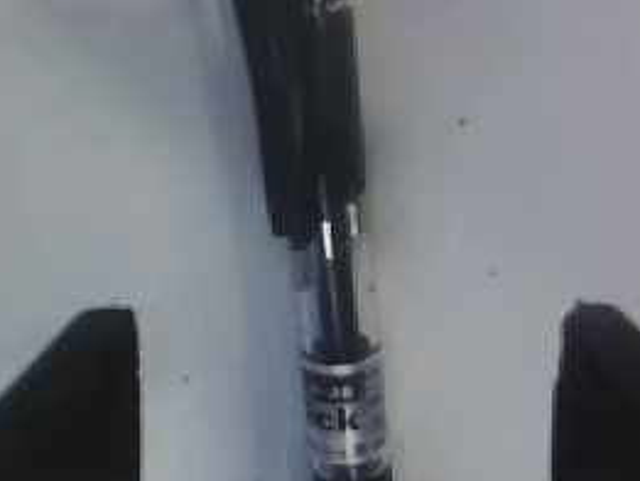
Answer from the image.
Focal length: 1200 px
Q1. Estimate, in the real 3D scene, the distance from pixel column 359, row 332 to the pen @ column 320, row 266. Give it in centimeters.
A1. 1.1 cm

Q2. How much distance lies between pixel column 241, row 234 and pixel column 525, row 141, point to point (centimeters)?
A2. 4.3 cm

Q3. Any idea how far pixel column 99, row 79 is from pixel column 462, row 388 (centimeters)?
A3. 7.0 cm

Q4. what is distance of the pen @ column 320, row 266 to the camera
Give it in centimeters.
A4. 16.7 cm

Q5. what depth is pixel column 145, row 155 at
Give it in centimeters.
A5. 16.9 cm

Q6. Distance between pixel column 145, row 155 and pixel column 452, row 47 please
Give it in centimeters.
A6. 4.5 cm

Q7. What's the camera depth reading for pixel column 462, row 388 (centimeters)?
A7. 18.3 cm

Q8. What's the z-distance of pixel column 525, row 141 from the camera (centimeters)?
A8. 17.0 cm

